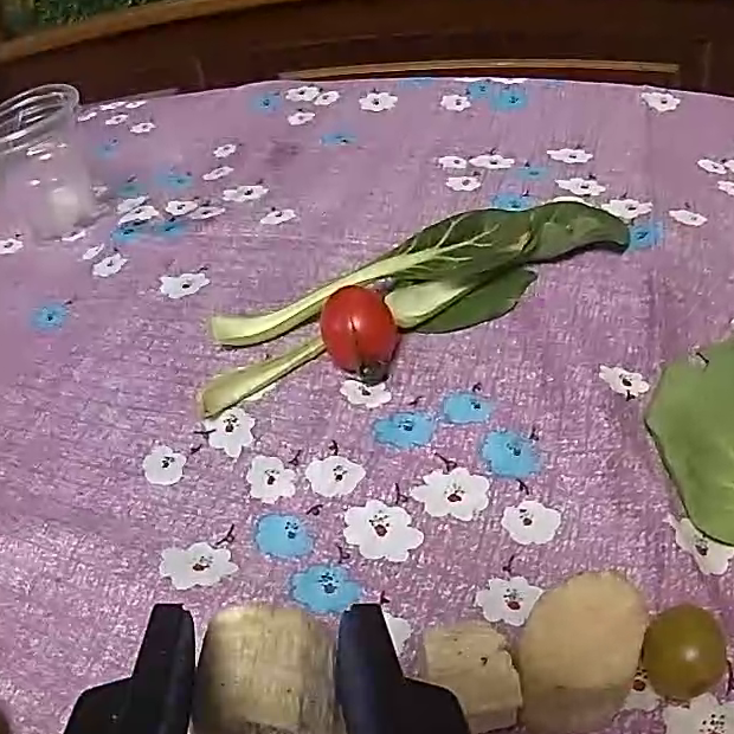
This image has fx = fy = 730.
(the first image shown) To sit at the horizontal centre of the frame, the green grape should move left.
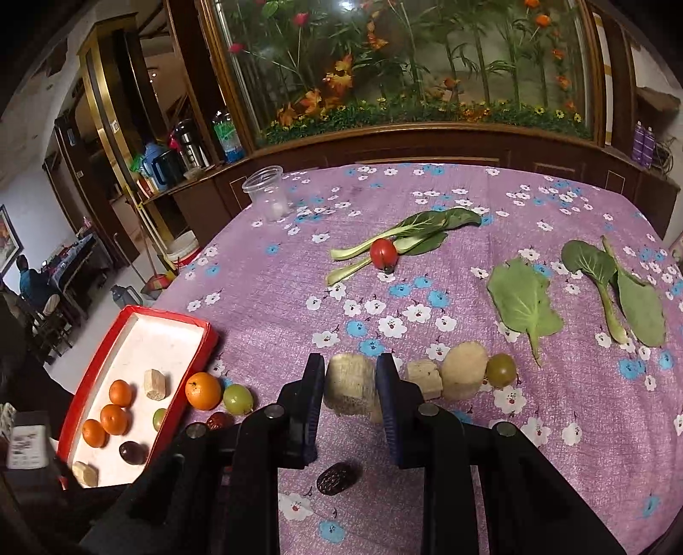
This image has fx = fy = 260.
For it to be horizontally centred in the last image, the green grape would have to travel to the left.
